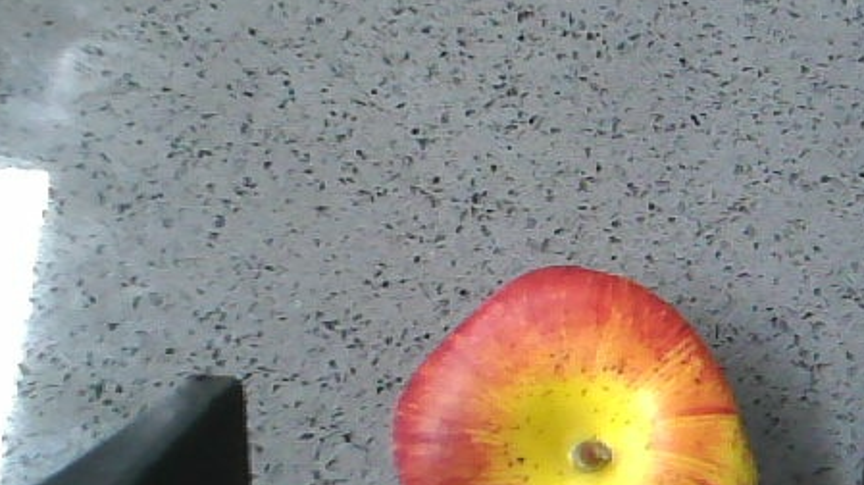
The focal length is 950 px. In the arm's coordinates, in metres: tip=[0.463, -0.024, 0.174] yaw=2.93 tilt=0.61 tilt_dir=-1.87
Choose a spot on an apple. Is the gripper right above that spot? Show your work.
Apple: at (576, 462)
Spot straight below the gripper: (540, 447)
Offset right in the picture ≈ 0.006 m
Offset up in the picture ≈ -0.003 m
Picture right, in the arm's axes = (cos(yaw), sin(yaw)) = (cos(2.93), sin(2.93)) = (-0.978, 0.210)
Picture up, in the arm's axes = (-sin(yaw), cos(yaw)) = (-0.210, -0.978)
Move = offset right × picture right + offset up × picture up = 0.006 × (-0.978, 0.210) + (-0.003) × (-0.210, -0.978) = (-0.005, 0.004) m
Target = tip + move = (0.463, -0.024) + (-0.005, 0.004) = (0.458, -0.020) m
Length of the move = √((-0.005)² + 0.004²) = 0.006 m
Lined up (within 0.02 m)? 0.006 < 0.02, so yes
